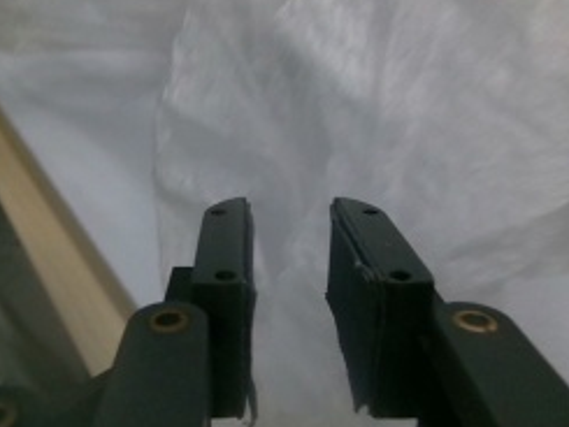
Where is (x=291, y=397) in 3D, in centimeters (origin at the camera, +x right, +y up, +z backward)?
(0.2, -6.3, -17.4)

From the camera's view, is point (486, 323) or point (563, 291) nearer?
point (486, 323)

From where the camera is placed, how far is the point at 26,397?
2.23 inches

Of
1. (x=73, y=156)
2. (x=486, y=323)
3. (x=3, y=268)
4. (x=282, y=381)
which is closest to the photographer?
(x=486, y=323)

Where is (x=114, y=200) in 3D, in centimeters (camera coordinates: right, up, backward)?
(-8.7, 0.7, -25.3)

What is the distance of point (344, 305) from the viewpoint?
91 mm

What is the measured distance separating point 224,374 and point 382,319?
1.00 inches

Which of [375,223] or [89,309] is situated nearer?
[375,223]

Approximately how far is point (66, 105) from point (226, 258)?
0.29 metres

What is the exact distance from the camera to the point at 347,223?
9.7cm

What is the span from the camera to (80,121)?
0.31 m

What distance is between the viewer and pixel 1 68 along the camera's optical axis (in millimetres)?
367

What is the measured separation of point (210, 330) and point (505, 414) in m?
0.04

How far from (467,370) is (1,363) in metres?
0.32

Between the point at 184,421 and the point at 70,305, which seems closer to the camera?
the point at 184,421

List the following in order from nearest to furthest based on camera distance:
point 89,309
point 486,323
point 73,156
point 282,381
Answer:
1. point 486,323
2. point 282,381
3. point 89,309
4. point 73,156

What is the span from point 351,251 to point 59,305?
7.17 inches

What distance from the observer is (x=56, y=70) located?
0.35m

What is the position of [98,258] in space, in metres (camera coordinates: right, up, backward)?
(-0.087, -0.021, -0.230)

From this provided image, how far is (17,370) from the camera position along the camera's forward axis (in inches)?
12.00

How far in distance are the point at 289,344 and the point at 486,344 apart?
0.13m

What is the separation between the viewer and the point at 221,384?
7.8 cm

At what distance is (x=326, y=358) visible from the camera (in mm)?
182
